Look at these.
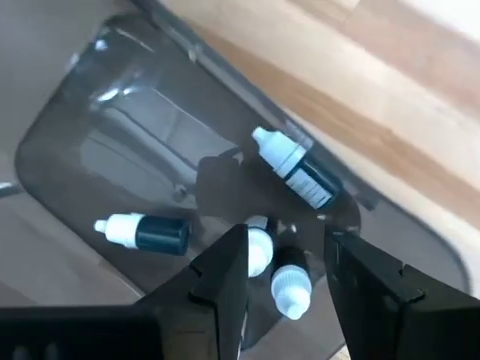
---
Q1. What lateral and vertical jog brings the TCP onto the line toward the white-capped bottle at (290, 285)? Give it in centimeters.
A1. 0.3 to the right, 3.4 down

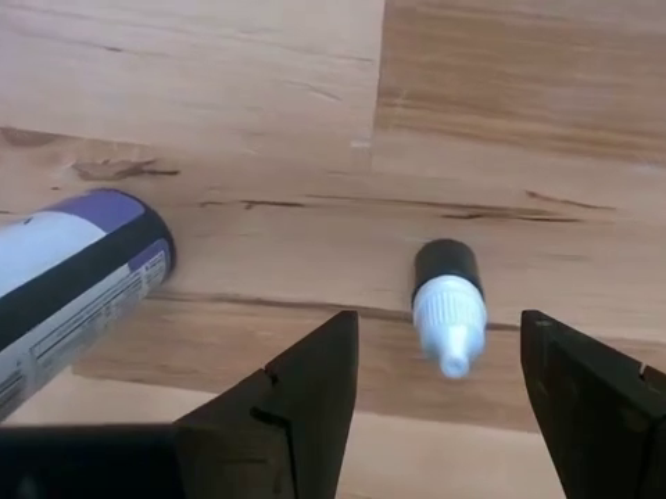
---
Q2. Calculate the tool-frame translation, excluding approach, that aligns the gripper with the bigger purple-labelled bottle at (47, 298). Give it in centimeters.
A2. 8.4 to the left, 1.4 up

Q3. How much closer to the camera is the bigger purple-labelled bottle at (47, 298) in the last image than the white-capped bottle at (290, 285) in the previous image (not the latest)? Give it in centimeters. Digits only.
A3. 4.4

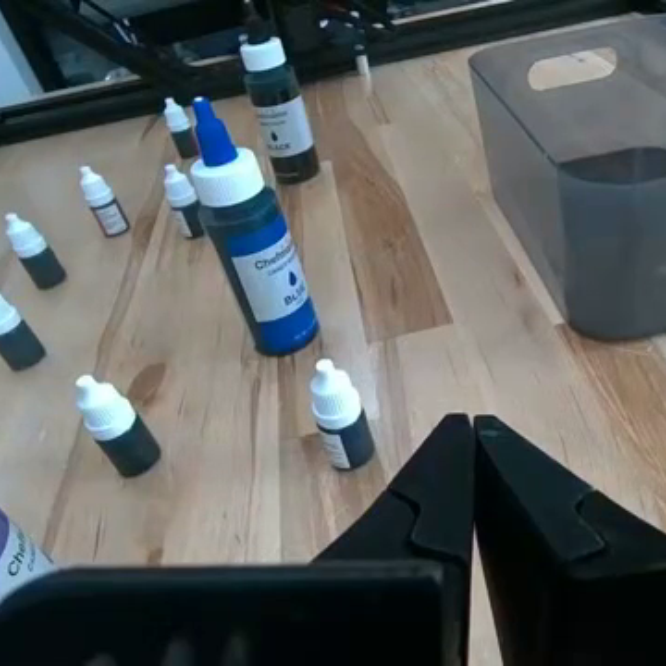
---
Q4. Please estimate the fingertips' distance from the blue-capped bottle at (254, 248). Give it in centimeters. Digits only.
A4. 17.6

